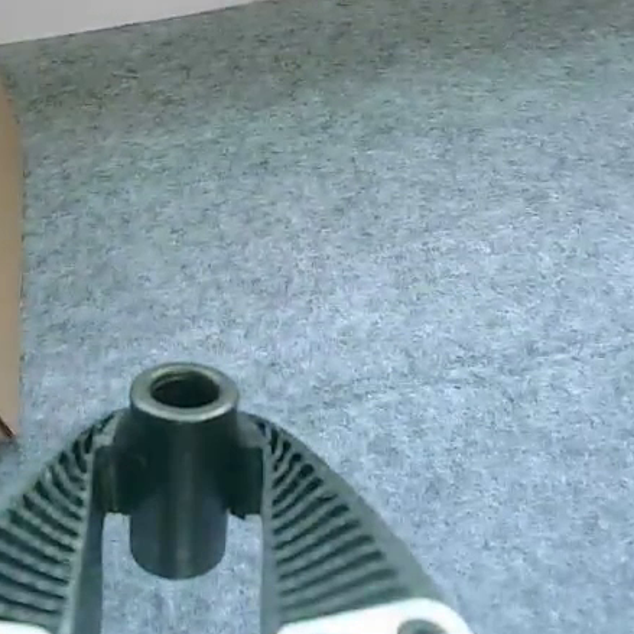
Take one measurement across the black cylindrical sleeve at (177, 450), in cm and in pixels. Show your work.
Actual size ≈ 3.9 cm
Endpoints: (170, 576), (182, 364)
Size in the image = √((182 − 170)² + (576 − 364)²) = 212 px
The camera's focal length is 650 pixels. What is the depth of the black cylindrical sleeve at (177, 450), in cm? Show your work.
Distance = focal length × actual size / size in the image = 650 × 3.9 / 212 = 12.0 cm
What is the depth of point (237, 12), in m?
0.410
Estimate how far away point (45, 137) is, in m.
0.352
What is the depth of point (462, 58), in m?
0.366
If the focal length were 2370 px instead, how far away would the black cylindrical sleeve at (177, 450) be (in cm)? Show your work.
Distance = focal length × actual size / size in the image = 2370 × 3.9 / 212 = 43.6 cm
